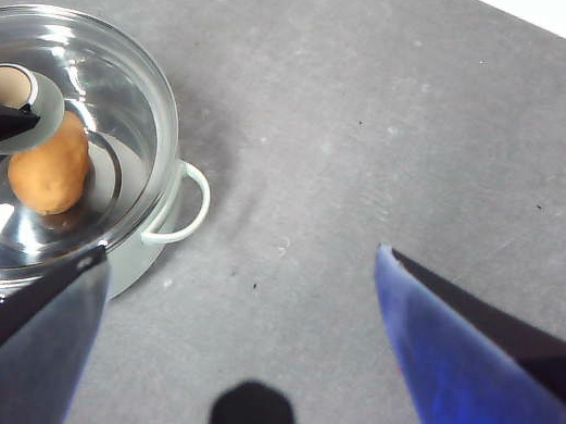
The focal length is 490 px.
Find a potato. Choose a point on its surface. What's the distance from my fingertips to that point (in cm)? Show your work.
Where the fingertips would meet: pixel (243, 256), depth ≈ 13.4 cm
Potato: pixel (48, 173), depth ≈ 40.4 cm
Ahead = object depth − fingertip depth = 40.4 − 13.4 = 27.0 cm
Right of the fingertips ≈ -16.1 cm
Down from the fingertips ≈ -1.6 cm
Distance = √(ahead² + right² + down²) = √(27.0² + (-16.1)² + (-1.6)²) = 31.5 cm
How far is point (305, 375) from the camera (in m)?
0.455
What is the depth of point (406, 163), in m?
0.570
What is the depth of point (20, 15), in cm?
42.0
